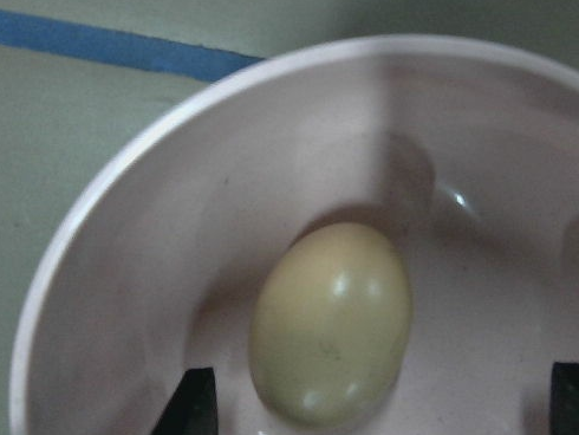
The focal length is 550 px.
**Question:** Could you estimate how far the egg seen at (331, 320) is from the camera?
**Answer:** 5.2 inches.

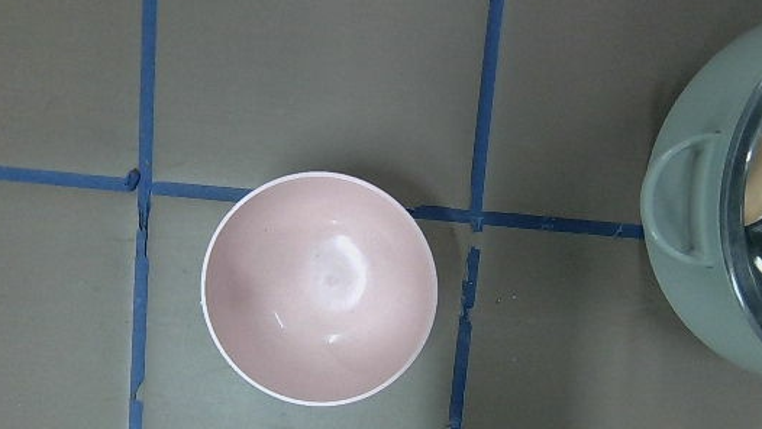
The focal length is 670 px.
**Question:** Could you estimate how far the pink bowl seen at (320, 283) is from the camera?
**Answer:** 18.9 inches.

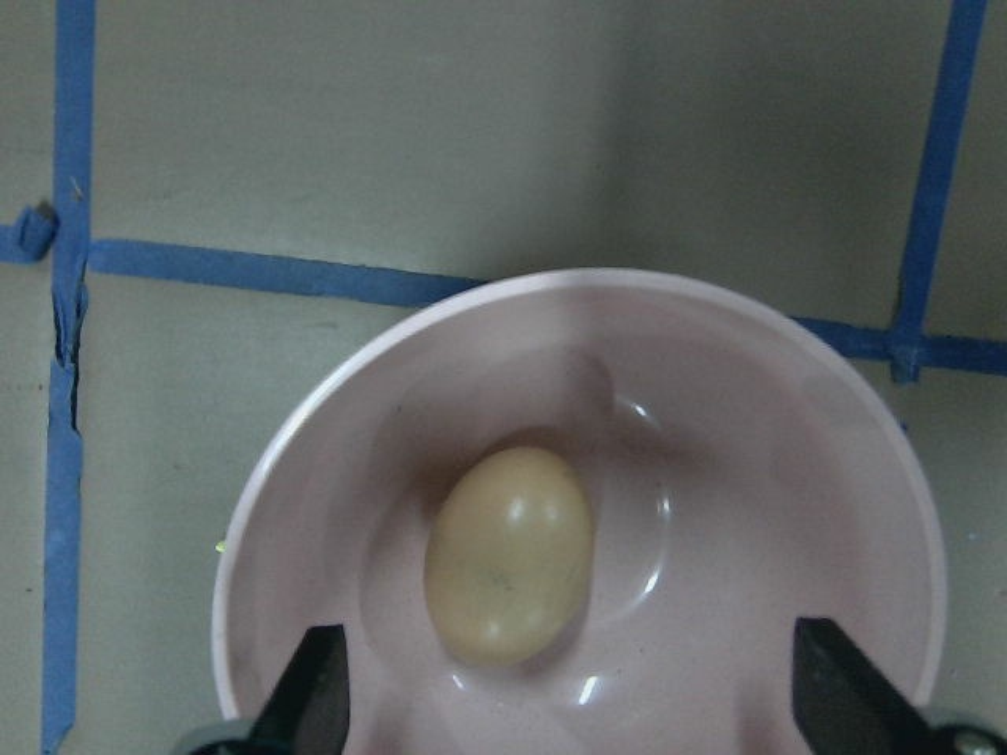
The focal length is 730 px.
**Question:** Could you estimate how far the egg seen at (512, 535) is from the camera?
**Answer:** 6.8 inches.

